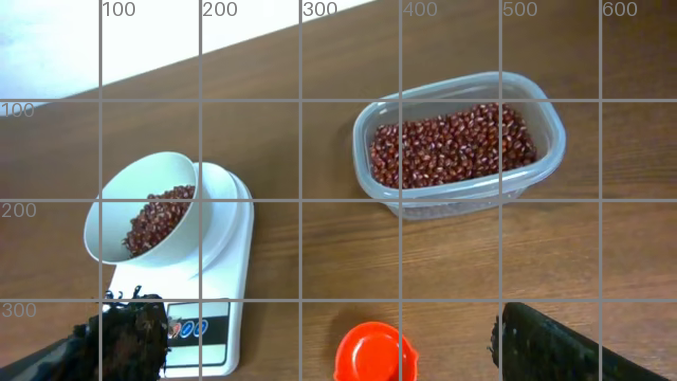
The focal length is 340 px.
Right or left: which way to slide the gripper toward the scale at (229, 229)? left
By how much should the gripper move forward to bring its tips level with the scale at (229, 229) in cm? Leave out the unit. 22.0
